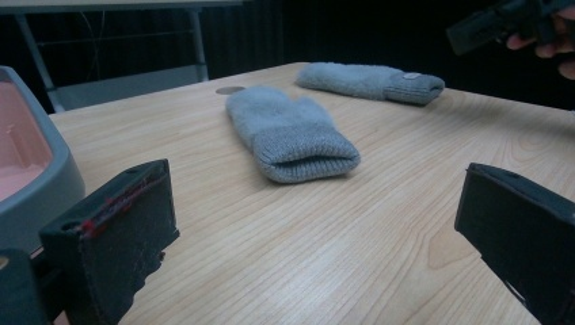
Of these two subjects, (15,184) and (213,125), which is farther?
(213,125)

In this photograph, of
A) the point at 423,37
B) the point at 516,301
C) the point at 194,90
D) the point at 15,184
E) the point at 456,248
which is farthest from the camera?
the point at 423,37

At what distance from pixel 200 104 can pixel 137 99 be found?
112 mm

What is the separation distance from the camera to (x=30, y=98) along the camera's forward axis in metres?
0.16

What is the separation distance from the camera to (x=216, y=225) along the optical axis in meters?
0.20

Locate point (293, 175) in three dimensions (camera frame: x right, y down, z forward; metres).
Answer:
(0.005, 0.010, 0.234)

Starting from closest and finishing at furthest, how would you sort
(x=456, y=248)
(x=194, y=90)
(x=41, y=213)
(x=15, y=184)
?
(x=41, y=213) < (x=456, y=248) < (x=15, y=184) < (x=194, y=90)

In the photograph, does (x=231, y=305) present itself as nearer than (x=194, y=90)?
Yes

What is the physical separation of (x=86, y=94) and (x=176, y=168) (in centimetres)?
119.0

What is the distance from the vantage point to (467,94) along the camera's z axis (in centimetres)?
45.6

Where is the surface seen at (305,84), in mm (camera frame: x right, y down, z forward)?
(30, -129, 485)

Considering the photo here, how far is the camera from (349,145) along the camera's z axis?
0.773 feet

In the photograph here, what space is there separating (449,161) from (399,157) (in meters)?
0.04

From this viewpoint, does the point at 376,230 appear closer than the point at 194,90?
Yes

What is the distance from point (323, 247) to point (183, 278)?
8.2 centimetres

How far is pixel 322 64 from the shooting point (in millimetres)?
480

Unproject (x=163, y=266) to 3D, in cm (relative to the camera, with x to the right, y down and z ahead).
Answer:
(-7.1, 5.9, 16.7)

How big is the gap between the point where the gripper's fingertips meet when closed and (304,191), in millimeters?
120

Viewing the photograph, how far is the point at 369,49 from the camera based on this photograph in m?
0.78

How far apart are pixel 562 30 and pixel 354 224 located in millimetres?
276

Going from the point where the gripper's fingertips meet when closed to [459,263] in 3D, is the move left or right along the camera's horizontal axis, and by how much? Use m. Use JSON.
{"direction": "right", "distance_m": 0.088}

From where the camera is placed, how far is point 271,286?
0.15m

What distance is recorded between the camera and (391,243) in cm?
18.1

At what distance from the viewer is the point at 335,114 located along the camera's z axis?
378mm

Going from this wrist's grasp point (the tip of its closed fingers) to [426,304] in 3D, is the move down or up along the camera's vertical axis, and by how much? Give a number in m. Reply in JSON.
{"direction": "down", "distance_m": 0.062}

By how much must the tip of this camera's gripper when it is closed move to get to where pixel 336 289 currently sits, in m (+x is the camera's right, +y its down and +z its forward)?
(0.016, 0.059, 0.040)

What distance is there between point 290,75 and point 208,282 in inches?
19.00
